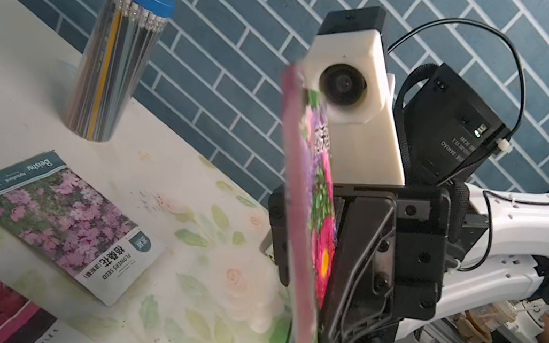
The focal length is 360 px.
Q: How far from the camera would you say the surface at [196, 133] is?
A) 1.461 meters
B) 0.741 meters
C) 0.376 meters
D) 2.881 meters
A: B
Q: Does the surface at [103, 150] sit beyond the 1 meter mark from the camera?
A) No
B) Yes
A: A
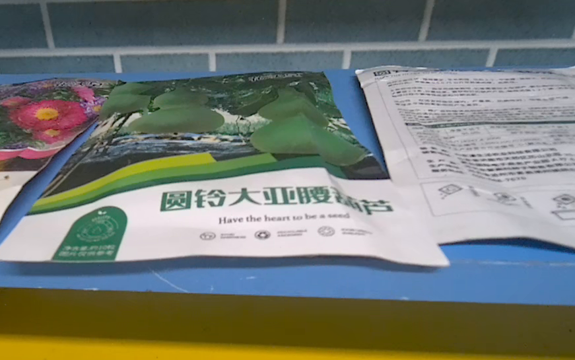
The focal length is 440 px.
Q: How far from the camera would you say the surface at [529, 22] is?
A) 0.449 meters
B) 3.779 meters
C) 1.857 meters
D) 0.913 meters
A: A
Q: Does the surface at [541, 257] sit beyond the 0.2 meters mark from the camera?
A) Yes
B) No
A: B
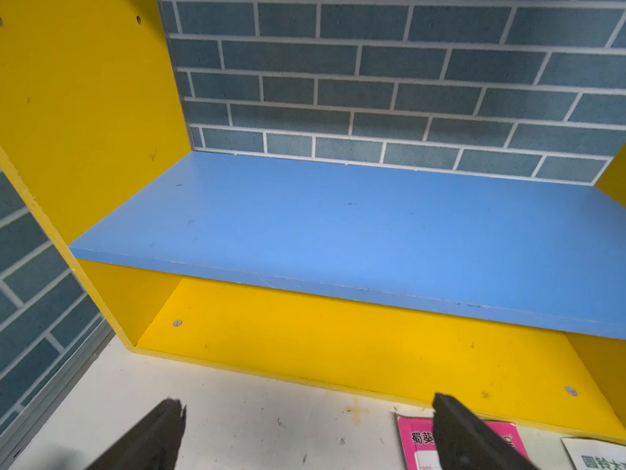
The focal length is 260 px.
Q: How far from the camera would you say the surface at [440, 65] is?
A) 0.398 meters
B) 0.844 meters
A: A
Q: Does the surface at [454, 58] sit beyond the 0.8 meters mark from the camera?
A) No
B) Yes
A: A
